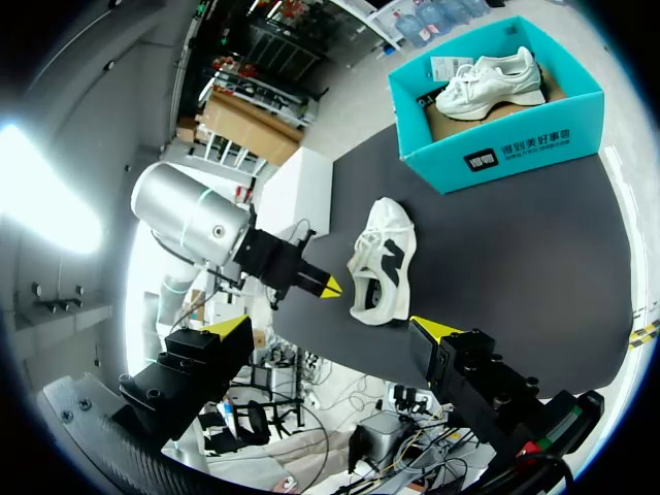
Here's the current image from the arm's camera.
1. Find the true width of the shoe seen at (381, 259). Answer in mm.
About 128 millimetres.
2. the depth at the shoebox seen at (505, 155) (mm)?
251 millimetres.
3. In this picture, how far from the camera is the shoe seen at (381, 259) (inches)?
16.6 inches, roughly.
